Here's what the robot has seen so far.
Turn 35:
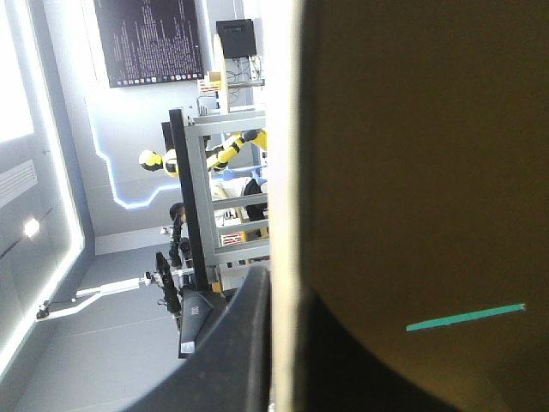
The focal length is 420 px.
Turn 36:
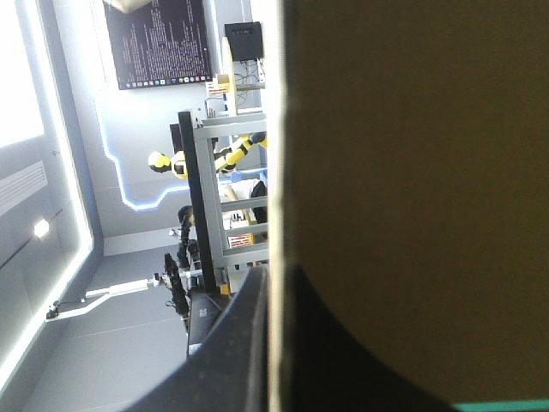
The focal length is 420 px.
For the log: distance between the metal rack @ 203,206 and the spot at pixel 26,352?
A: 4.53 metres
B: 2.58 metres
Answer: B
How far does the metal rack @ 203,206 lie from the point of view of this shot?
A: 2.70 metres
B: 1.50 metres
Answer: B
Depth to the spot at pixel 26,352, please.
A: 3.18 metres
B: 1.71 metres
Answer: A
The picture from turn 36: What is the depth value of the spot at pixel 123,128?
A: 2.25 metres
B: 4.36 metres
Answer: B
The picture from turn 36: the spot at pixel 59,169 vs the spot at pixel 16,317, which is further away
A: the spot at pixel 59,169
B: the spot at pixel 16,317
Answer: A
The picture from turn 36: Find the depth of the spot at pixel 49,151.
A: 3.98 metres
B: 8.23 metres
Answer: A
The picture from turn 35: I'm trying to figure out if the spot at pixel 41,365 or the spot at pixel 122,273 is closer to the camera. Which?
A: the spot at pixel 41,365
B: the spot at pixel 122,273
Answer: A
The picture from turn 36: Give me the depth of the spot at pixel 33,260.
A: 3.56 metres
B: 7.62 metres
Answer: A
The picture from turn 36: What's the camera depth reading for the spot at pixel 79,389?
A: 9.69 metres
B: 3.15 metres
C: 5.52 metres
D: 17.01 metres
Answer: B
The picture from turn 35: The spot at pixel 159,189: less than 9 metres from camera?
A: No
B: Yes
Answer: B
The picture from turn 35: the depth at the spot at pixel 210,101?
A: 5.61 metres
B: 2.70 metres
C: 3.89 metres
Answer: C
